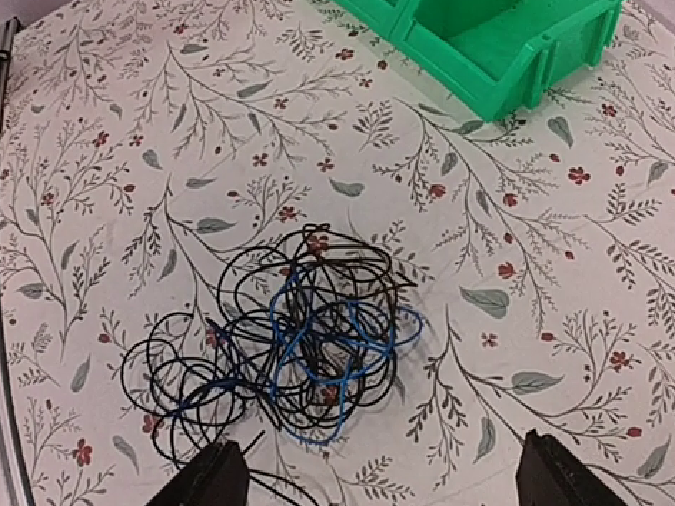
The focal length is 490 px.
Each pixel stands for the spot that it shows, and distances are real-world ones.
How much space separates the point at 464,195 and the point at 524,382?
0.139m

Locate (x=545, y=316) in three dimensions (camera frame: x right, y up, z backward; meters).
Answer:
(0.132, -0.042, -0.290)

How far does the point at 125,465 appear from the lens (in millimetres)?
287

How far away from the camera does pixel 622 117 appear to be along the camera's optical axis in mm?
349

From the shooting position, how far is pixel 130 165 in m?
0.405

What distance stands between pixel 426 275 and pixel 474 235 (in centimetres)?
4.4

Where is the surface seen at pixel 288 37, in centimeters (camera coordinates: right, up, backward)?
(-5.1, 21.2, -45.1)

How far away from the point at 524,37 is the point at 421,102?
131mm

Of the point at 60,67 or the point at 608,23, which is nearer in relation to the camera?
the point at 608,23

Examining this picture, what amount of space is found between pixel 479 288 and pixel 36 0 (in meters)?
0.786

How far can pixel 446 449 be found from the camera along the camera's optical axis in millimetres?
265

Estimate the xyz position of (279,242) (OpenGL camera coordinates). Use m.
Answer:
(-0.041, 0.007, -0.344)

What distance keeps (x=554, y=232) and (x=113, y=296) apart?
326 millimetres

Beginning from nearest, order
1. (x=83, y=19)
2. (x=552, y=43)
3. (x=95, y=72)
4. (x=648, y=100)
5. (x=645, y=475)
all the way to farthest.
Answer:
1. (x=645, y=475)
2. (x=552, y=43)
3. (x=648, y=100)
4. (x=95, y=72)
5. (x=83, y=19)

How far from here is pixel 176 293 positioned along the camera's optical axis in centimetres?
33.9

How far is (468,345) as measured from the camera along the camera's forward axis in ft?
0.957

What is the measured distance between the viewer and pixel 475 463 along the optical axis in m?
0.258

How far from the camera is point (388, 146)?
36.9 centimetres

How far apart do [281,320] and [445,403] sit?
11.7 cm

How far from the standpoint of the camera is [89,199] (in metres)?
0.395

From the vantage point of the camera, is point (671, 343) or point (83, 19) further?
point (83, 19)

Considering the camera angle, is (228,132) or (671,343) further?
(228,132)

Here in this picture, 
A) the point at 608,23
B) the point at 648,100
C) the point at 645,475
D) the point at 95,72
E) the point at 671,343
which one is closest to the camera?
the point at 645,475
